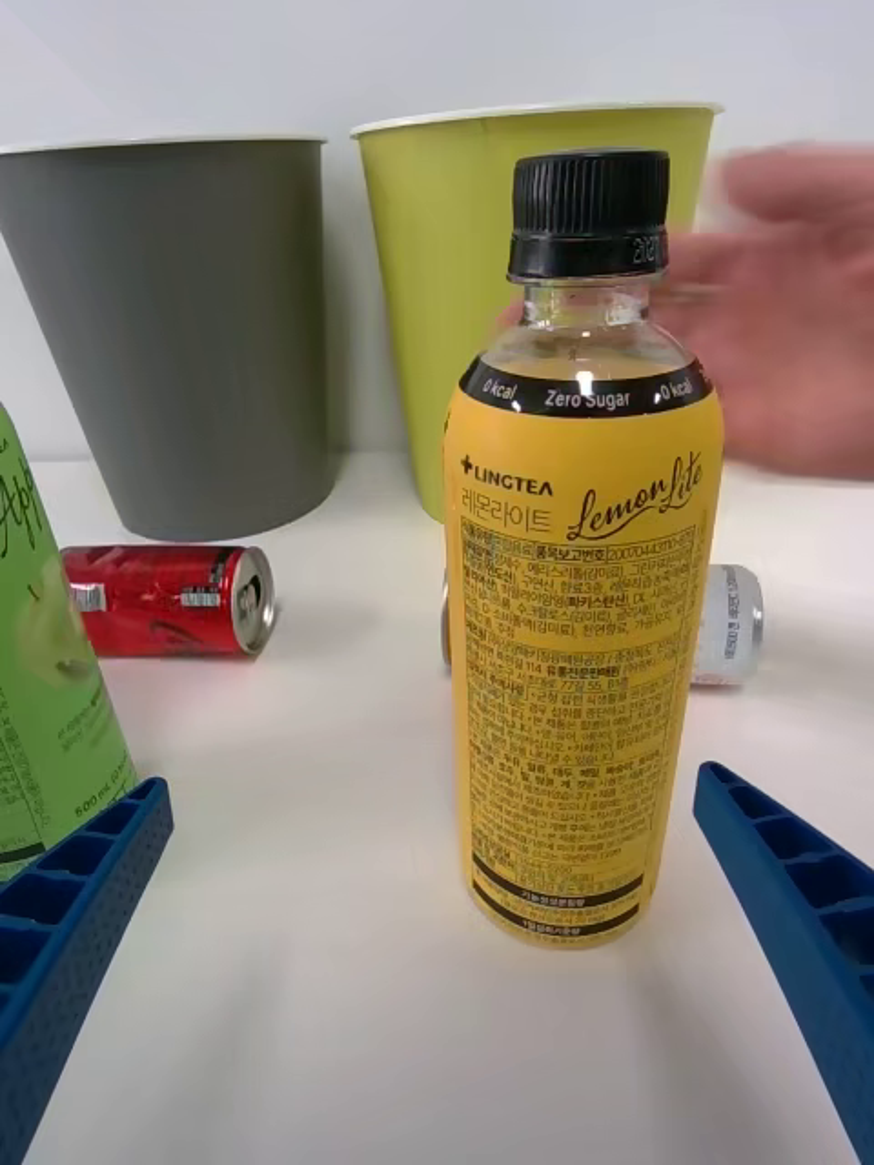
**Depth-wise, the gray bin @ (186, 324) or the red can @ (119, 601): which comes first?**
the red can

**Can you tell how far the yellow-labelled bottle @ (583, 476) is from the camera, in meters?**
about 0.136 m

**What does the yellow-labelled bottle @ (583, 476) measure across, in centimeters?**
about 5.8 cm

